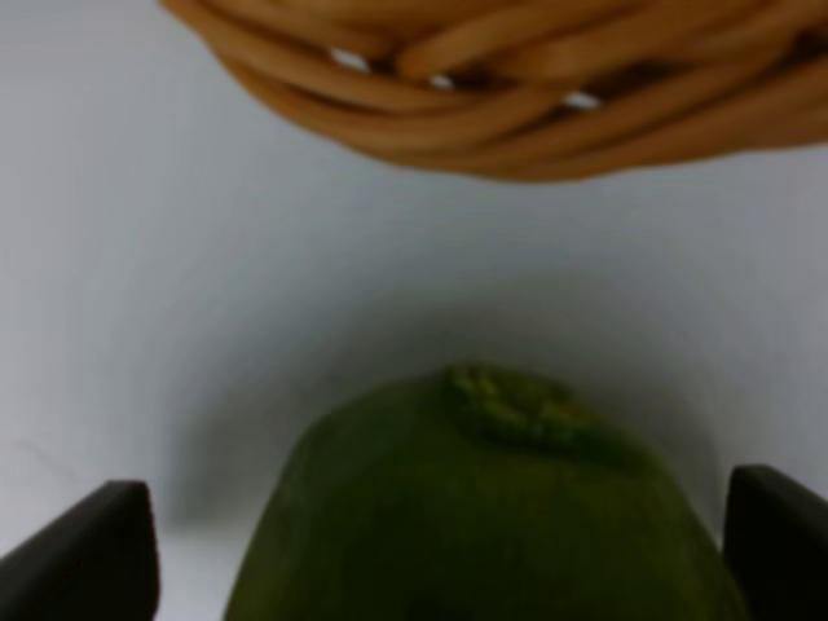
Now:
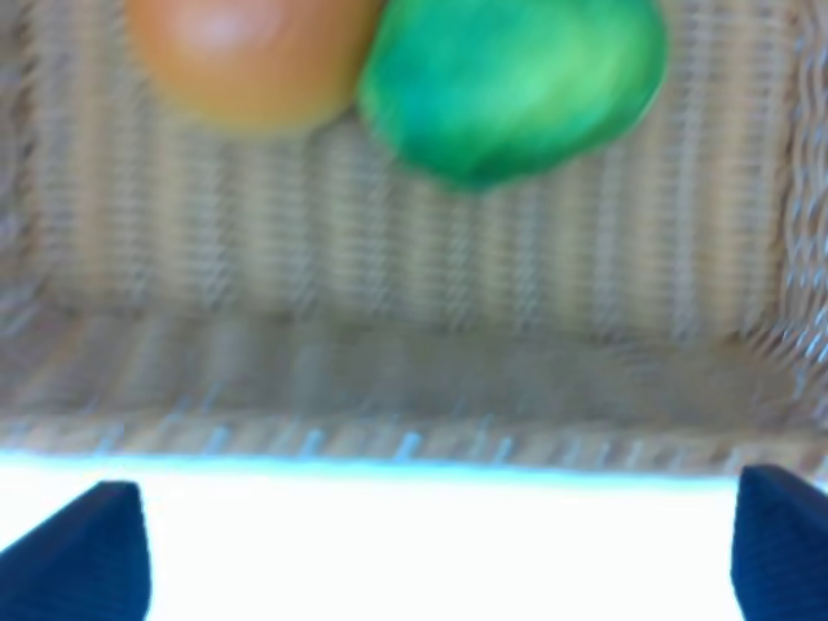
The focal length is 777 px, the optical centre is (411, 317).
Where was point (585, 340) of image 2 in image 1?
out of view
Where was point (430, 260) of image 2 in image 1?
out of view
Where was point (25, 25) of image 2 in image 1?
out of view
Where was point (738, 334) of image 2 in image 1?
out of view
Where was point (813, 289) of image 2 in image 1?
out of view
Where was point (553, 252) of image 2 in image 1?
out of view
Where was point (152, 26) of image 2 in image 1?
out of view
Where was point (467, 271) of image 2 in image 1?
out of view
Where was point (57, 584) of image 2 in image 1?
on the gripper
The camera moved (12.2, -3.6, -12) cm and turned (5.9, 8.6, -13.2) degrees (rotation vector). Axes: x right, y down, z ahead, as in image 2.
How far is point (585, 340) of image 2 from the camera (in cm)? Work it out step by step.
Same point in image 1: out of view, so can't triangulate
Depth by eye: about 26.3 cm
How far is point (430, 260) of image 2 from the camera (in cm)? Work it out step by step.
Same point in image 1: out of view, so can't triangulate
Depth by eye: about 25.4 cm
